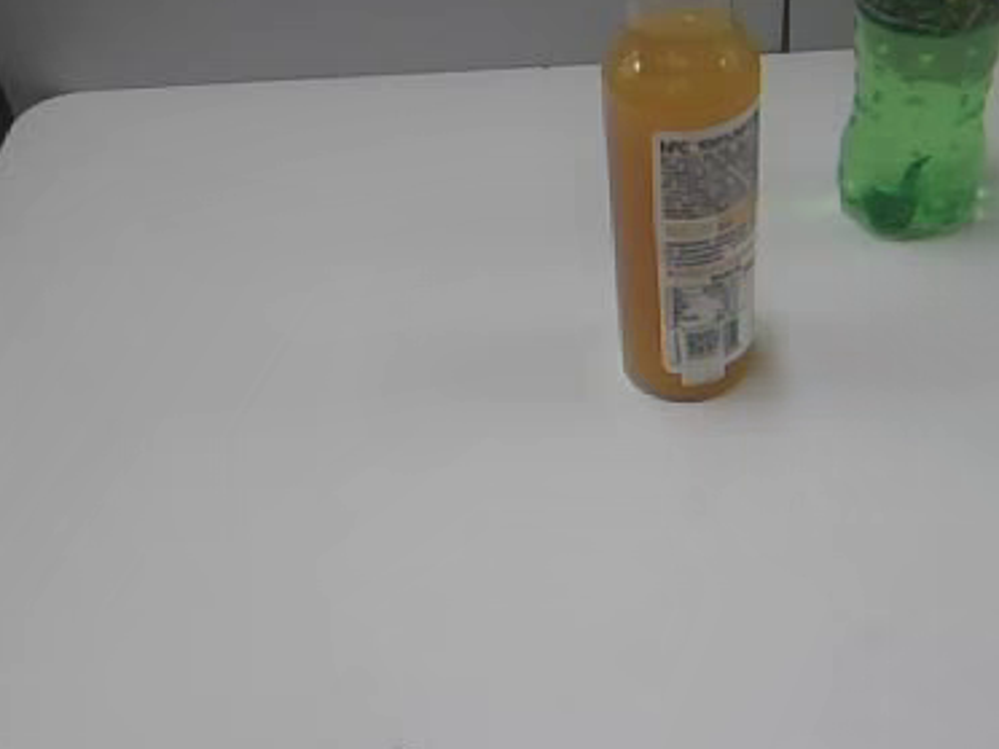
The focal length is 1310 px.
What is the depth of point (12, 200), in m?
0.595
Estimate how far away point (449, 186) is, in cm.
60.8
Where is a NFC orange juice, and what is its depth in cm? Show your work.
Location: (683, 191)
Edges: (608, 162), (758, 162)
Size in pixels = 758 − 608 = 150 px
Actual size ≈ 5.0 cm
Distance = focal length × actual size / size in pixels = 1310 × 5.0 / 150 = 43.7 cm
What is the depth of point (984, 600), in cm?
43.7
